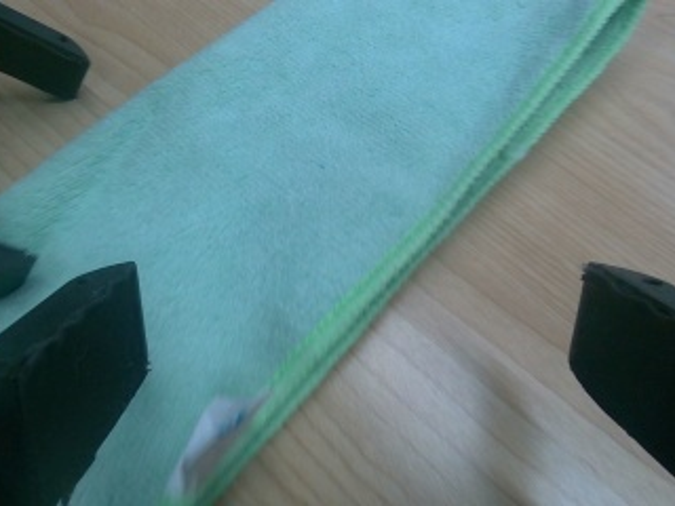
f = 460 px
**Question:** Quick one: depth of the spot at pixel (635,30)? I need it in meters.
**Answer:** 0.190 meters

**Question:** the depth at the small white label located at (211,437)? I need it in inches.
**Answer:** 4.0 inches

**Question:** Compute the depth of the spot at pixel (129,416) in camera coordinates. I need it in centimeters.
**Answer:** 10.3 centimeters

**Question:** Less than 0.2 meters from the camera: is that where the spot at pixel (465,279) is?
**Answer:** yes

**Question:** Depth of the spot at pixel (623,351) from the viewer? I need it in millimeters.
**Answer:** 76 millimeters

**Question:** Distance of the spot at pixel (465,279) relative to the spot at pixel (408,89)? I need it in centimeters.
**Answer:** 7.6 centimeters

